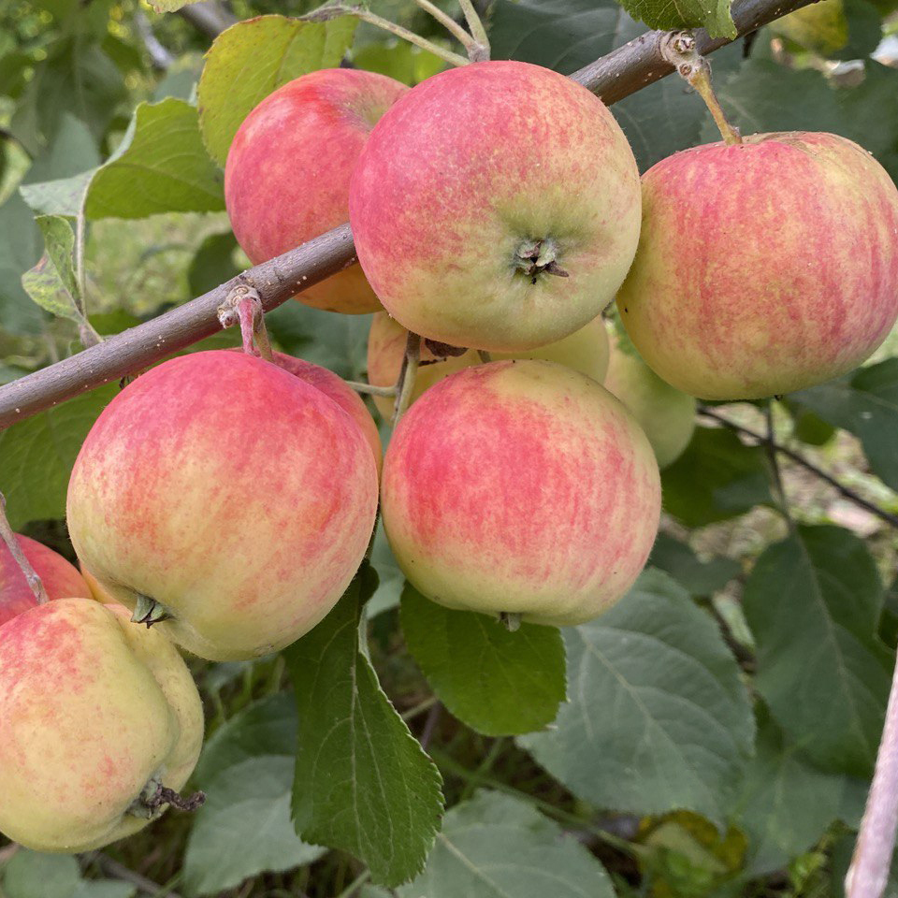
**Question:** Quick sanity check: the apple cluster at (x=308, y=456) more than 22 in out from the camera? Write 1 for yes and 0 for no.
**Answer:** 0

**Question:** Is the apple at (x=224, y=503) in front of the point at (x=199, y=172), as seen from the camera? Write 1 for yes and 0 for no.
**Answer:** 1

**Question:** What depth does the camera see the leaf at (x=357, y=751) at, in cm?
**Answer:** ~35.0 cm

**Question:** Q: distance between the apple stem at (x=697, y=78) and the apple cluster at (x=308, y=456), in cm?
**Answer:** ~12.2 cm

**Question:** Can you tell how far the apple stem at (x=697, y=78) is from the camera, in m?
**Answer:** ~0.319 m

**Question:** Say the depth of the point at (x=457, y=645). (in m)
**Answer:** ~0.382 m

